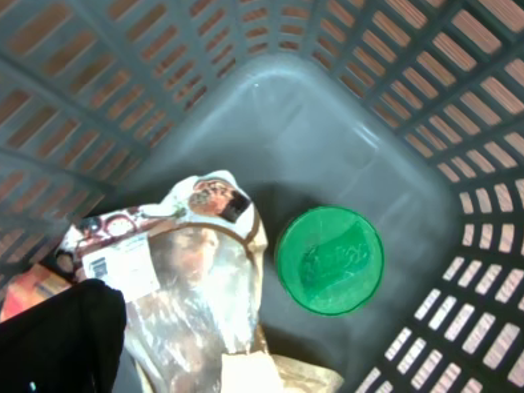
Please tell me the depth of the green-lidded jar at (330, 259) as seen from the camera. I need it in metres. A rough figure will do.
0.26
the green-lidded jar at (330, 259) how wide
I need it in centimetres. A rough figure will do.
6
